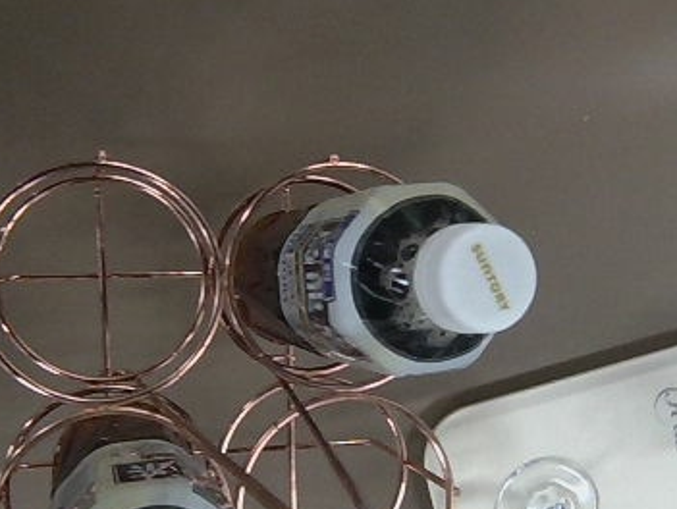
Could you estimate how far the point at [598, 502] is from the camera?

Roughly 57 cm from the viewpoint.

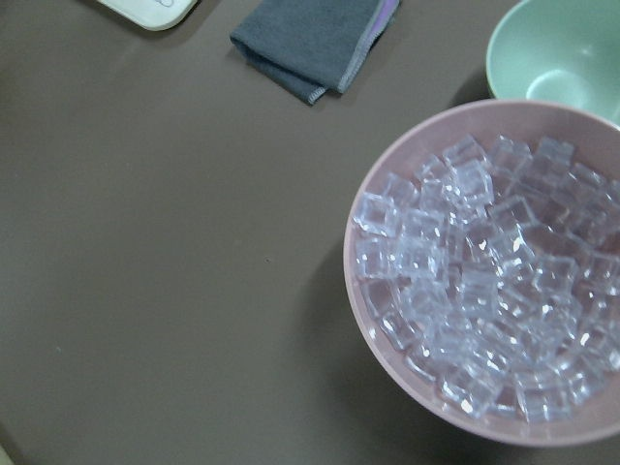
Could you estimate how far the point at [442, 176] is from the camera?

Roughly 31 cm from the viewpoint.

